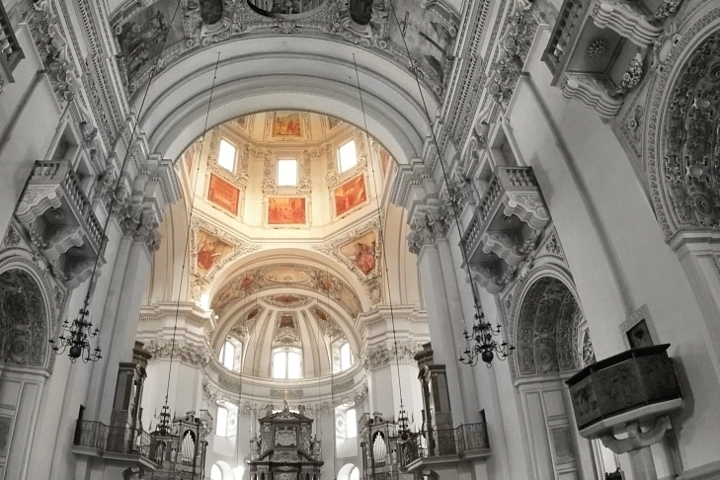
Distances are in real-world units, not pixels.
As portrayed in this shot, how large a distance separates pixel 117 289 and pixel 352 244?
44.9ft

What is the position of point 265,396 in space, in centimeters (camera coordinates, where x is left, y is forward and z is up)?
(479, 3060, -765)

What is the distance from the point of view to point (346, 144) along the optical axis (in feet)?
89.7

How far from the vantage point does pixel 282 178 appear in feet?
90.7

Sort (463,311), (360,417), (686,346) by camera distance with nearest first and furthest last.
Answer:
(686,346) → (463,311) → (360,417)

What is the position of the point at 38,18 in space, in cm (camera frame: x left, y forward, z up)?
(524, 926, 360)

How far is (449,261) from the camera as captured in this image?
14844 millimetres

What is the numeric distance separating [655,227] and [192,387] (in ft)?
62.8

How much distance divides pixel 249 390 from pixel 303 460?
15.8 ft

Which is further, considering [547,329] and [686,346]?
[547,329]

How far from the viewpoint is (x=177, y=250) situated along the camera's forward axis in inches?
918

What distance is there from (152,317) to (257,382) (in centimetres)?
913

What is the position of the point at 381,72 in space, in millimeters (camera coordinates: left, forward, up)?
(-510, 16130, 4403)

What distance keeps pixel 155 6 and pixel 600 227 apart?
10123 mm

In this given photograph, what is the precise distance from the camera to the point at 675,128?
7.91 metres

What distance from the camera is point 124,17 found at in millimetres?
12239

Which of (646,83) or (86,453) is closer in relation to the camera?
(646,83)

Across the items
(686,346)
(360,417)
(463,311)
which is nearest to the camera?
(686,346)

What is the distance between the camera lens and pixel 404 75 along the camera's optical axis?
50.9ft

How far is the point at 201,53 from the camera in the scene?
15205mm

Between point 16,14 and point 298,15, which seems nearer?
point 16,14

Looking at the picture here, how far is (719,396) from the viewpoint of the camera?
23.8ft

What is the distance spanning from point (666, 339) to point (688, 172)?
202cm
